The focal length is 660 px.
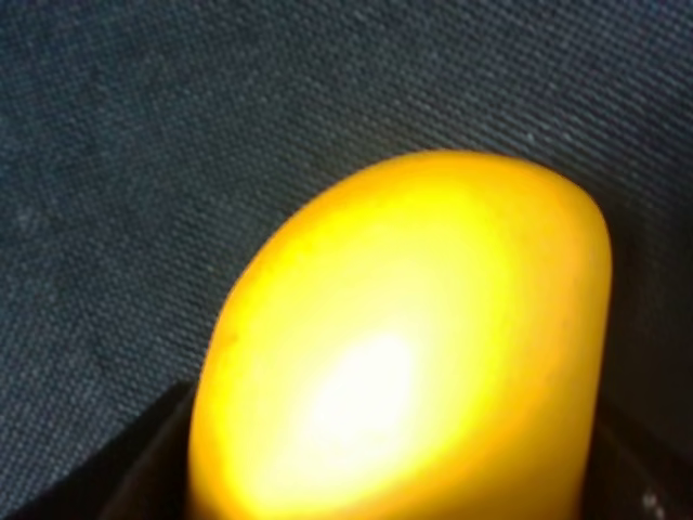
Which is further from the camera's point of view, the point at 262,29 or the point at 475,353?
the point at 262,29

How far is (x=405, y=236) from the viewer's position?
0.273 ft

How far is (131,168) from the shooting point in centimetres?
13.1

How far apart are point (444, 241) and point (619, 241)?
0.065 meters

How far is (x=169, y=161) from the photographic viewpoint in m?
0.130

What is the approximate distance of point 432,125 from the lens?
130mm

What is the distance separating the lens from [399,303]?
8.0 cm

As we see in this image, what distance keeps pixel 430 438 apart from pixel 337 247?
2.6 cm

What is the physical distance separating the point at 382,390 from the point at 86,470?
3.5cm

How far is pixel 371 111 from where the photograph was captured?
129 millimetres

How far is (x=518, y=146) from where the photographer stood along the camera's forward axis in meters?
0.130

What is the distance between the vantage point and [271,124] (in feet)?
0.424

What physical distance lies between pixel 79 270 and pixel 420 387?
8.6 cm

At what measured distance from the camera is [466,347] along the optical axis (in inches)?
3.08

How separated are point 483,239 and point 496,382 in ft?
0.058

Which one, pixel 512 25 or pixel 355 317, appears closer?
pixel 355 317

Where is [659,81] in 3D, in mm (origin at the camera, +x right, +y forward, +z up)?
(61, 128, 34)

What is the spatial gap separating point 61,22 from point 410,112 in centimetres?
6.8

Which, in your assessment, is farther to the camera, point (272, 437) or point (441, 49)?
point (441, 49)

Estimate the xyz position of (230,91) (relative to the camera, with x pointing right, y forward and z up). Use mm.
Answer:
(-22, 128, 32)

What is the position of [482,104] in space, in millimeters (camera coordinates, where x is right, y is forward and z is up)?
(27, 129, 30)
